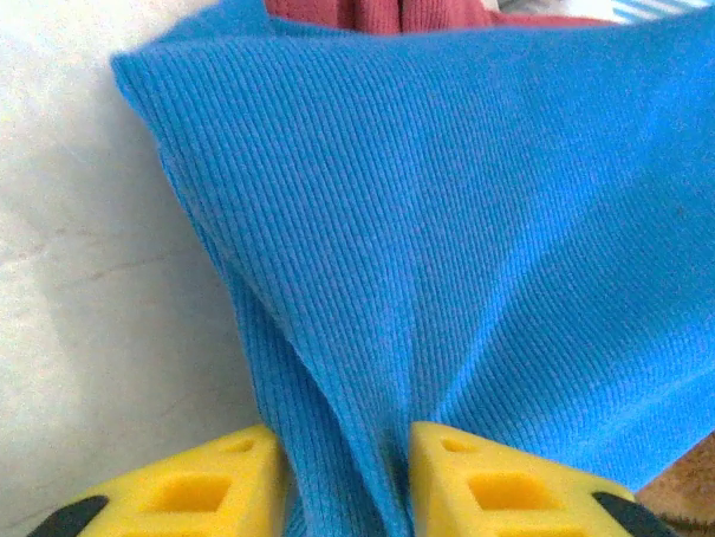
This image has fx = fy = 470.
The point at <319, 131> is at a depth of 0.094 metres.
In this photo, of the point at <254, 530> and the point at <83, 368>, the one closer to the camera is the point at <254, 530>.
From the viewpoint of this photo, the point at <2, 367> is 0.082 metres away.
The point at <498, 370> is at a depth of 0.103 metres.
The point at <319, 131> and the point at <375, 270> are 0.030 metres apart.
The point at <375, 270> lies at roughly 0.093 metres from the camera.
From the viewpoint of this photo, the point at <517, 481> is 0.071 metres away.
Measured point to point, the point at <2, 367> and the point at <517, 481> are 0.091 metres apart.
